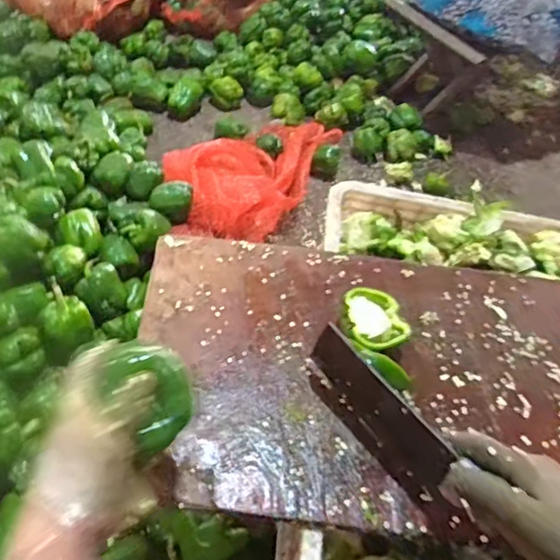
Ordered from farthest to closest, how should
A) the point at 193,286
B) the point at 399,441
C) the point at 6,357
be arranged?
the point at 6,357
the point at 193,286
the point at 399,441

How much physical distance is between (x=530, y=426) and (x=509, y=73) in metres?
1.558

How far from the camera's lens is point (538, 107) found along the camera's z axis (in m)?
1.790

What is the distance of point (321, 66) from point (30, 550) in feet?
4.630

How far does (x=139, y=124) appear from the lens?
122.0 centimetres

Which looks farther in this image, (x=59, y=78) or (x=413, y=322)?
(x=59, y=78)

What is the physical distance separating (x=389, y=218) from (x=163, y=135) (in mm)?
672

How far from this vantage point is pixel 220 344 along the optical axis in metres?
0.589

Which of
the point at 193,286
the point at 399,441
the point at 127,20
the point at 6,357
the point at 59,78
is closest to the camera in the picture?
the point at 399,441

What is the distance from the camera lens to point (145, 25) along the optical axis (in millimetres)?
1523

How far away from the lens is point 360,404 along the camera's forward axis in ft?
1.825

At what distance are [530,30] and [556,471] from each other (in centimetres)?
110.9

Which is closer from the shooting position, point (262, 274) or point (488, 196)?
point (262, 274)

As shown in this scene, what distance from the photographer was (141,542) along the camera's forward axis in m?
0.709

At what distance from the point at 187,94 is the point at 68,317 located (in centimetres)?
74.6

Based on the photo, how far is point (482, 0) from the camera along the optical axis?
4.178 ft

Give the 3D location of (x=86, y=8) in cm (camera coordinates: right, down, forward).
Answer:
(-50.6, -70.7, 133.9)

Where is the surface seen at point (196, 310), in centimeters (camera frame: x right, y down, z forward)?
(-9.3, 3.1, 61.2)

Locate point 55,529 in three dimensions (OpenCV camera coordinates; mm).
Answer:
(-137, 148, 348)

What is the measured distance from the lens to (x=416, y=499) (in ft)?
1.769

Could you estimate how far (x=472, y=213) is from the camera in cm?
80.3

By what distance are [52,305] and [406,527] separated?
0.553m
